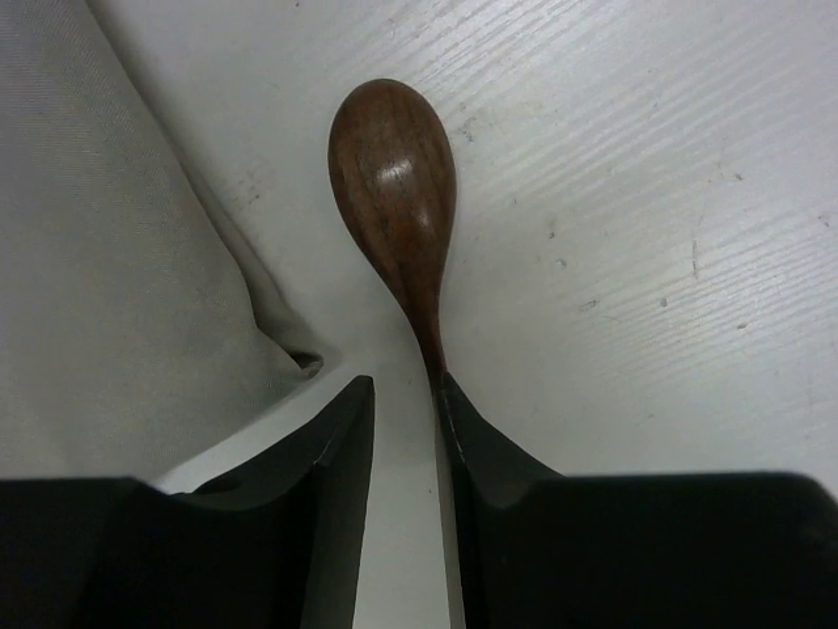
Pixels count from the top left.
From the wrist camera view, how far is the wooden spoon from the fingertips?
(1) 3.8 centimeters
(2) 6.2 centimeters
2

